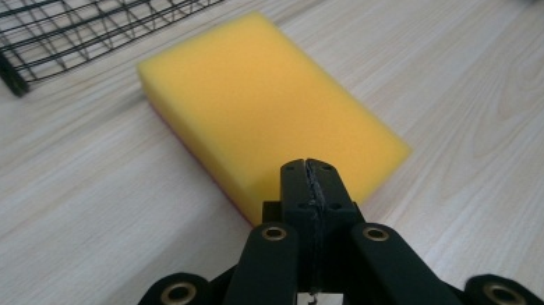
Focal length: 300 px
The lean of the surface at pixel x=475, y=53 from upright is 90°.
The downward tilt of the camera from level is 61°.
